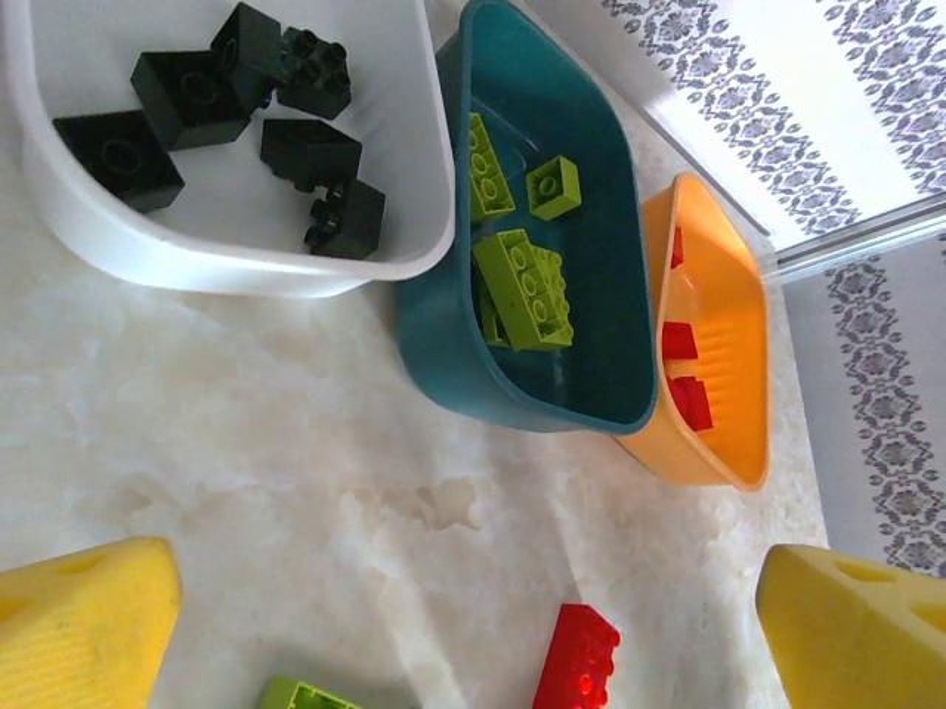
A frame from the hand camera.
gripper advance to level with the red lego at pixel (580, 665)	13.6 cm
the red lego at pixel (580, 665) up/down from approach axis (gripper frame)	down 21.0 cm
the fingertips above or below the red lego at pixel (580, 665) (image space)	above
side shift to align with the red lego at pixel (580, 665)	right 6.0 cm
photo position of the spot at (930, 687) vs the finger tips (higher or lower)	lower
